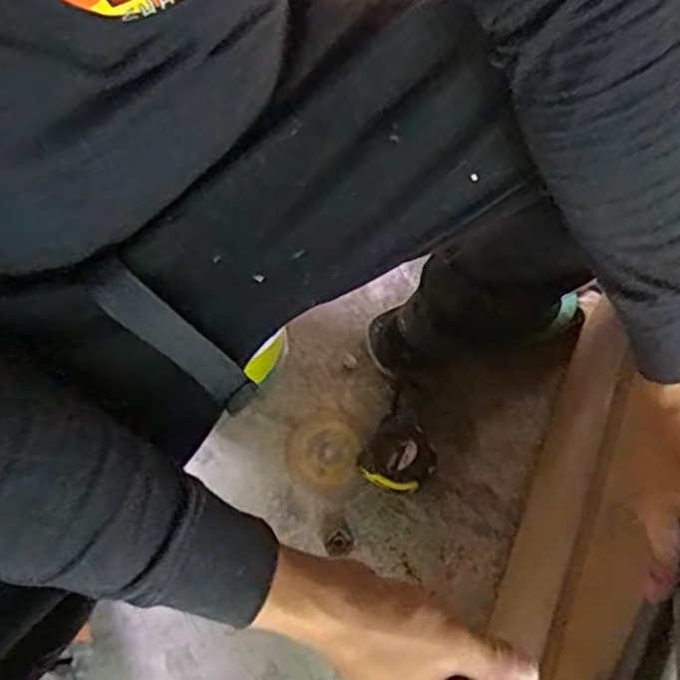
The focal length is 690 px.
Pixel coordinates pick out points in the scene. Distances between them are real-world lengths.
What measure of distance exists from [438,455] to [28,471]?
0.479 metres

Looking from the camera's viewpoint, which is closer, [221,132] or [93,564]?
[93,564]

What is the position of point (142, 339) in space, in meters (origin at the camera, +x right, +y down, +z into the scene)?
(-0.108, 0.000, 0.374)

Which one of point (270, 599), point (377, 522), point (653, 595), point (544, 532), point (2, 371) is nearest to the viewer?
point (2, 371)

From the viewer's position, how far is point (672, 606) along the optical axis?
16.03 inches

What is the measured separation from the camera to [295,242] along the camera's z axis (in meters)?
0.427

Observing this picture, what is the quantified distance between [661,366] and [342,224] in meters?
0.209

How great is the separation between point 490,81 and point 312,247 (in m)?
0.146

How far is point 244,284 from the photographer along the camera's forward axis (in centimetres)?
41.5

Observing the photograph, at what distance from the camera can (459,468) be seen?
0.715m

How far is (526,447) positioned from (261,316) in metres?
0.411

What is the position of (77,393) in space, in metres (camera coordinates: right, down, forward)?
(-0.129, 0.026, 0.337)

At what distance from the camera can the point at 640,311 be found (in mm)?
389

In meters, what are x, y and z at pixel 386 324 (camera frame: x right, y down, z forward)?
(0.050, -0.017, 0.736)

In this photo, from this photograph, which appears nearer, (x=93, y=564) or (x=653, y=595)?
(x=93, y=564)

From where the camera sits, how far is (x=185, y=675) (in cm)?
65.4

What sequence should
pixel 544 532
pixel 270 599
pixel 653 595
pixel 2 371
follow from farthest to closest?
1. pixel 544 532
2. pixel 653 595
3. pixel 270 599
4. pixel 2 371

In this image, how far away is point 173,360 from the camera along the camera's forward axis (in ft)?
1.290

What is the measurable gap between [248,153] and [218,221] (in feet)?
0.140

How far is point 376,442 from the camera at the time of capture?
708mm

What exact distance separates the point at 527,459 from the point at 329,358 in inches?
9.46

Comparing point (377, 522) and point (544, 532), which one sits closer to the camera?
point (544, 532)

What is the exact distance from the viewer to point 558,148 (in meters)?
0.371
